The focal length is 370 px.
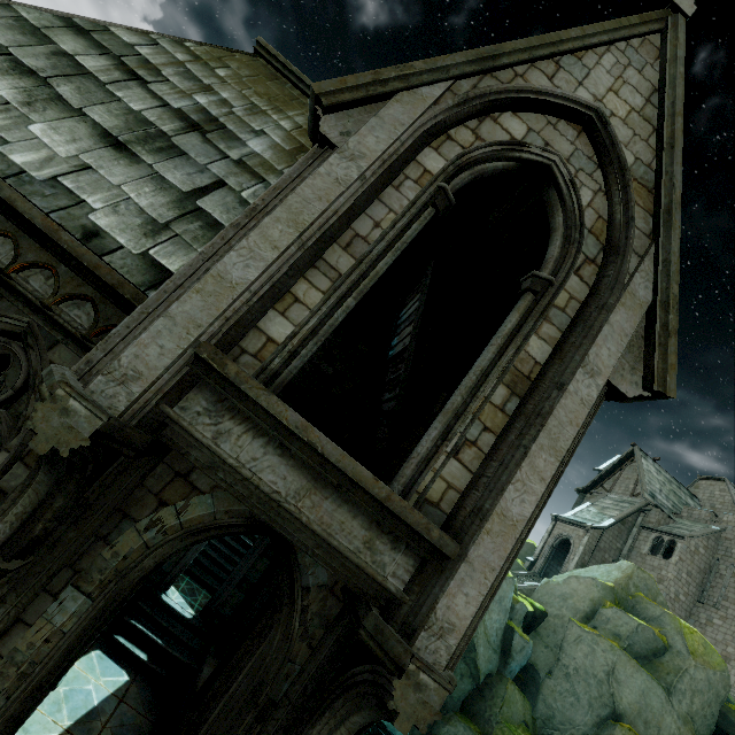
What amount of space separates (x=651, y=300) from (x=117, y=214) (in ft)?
22.5

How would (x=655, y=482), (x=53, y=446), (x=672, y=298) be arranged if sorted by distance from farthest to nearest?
(x=655, y=482) > (x=672, y=298) > (x=53, y=446)

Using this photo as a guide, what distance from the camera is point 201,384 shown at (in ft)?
11.6

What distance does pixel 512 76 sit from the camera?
4.86 meters

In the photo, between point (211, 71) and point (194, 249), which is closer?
point (194, 249)

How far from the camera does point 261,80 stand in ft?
25.6

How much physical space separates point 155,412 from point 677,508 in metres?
44.6

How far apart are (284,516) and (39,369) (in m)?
3.37

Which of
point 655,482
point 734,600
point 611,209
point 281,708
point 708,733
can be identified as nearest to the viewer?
point 281,708

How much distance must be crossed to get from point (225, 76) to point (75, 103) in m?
3.15

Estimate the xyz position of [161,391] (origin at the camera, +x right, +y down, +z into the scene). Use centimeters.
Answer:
(-189, 22, 337)

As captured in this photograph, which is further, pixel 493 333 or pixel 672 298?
pixel 493 333

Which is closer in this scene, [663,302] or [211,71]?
[663,302]

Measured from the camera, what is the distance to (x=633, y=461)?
3653 centimetres

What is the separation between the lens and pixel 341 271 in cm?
407

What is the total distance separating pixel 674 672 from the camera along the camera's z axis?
16.9 meters

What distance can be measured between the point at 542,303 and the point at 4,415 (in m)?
6.53

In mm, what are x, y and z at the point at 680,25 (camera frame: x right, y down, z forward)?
(4730, -5164, 5555)

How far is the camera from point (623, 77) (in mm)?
5305

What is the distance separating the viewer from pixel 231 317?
11.8 feet

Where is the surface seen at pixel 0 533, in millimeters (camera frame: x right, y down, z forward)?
(-3360, 1520, 3365)

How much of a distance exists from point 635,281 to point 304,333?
4.17 m

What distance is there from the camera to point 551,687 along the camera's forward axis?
59.1 feet
